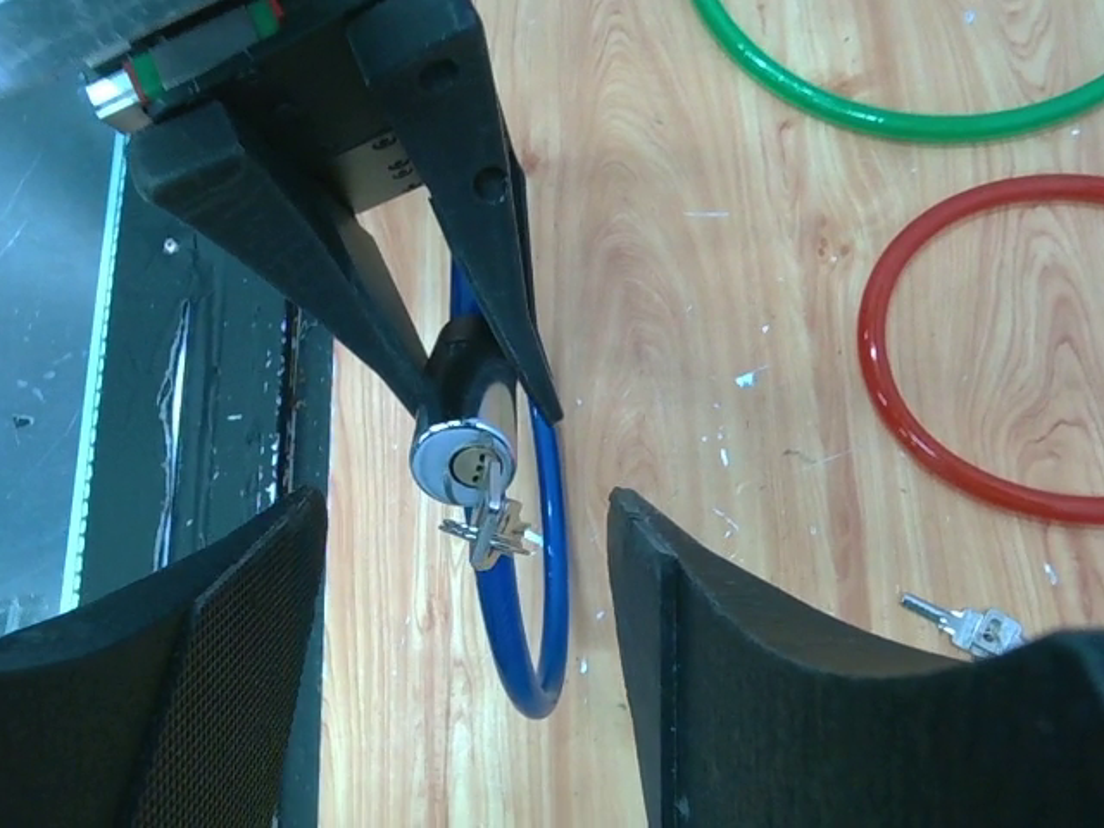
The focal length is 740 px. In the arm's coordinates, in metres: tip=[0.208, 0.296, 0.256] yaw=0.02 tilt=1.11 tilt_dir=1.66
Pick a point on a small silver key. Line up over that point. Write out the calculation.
Small silver key: at (984, 630)
Where the gripper would land: (480, 515)
Gap right in the image ≈ 0.196 m
Gap up in the image ≈ -0.035 m
Image right, in the arm's axes = (cos(yaw), sin(yaw)) = (cos(0.02), sin(0.02)) = (1.000, 0.020)
Image up, in the arm's axes = (-sin(yaw), cos(yaw)) = (-0.020, 1.000)
Move = gap right × image right + gap up × image up = 0.196 × (1.000, 0.020) + (-0.035) × (-0.020, 1.000) = (0.197, -0.031) m
Goal = tip + move = (0.208, 0.296) + (0.197, -0.031) = (0.405, 0.265) m
Length of the move = √(0.197² + (-0.031)²) = 0.199 m
Lined up before moving (within 0.02 m)? 0.199 ≥ 0.02, so no
